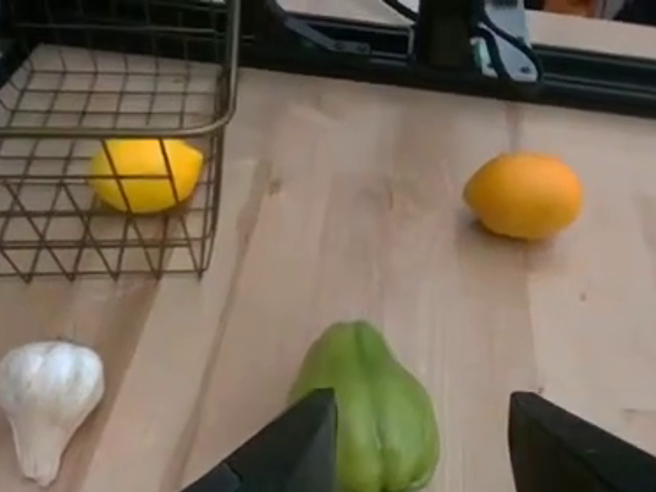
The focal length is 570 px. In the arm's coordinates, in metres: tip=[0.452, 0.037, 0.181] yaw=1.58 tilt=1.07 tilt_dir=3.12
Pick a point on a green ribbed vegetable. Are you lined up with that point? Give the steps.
Green ribbed vegetable: pixel (368, 417)
Where the gripper would land if lowered straight down: below the image
Offset right in the image ≈ -0.006 m
Offset up in the image ≈ 0.072 m
Image right, in the arm's axes = (cos(yaw), sin(yaw)) = (cos(1.58), sin(1.58)) = (-0.009, 1.000)
Image up, in the arm's axes = (-sin(yaw), cos(yaw)) = (-1.000, -0.009)
Move = offset right × image right + offset up × image up = -0.006 × (-0.009, 1.000) + 0.072 × (-1.000, -0.009) = (-0.072, -0.007) m
New position = tip + move = (0.452, 0.037) + (-0.072, -0.007) = (0.380, 0.030) m
Length of the move = √((-0.072)² + (-0.007)²) = 0.072 m
Lined up (within 0.02 m)? 0.072 ≥ 0.02, so no
